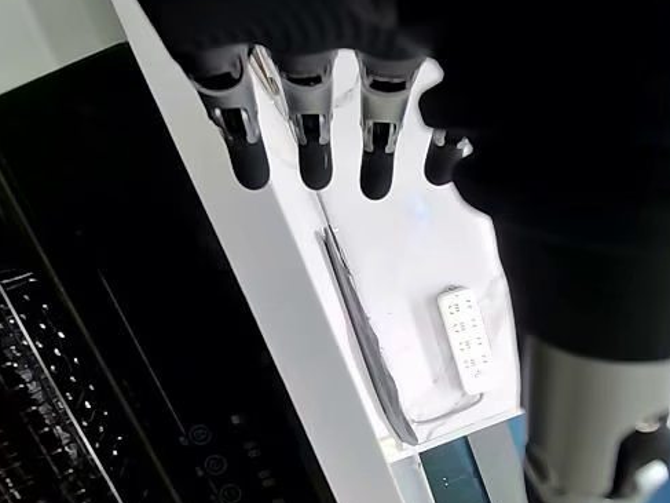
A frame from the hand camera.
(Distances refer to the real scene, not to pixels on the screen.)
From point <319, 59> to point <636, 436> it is 104 millimeters.
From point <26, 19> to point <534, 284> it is 332 millimeters.
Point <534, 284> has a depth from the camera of 56 millimeters.
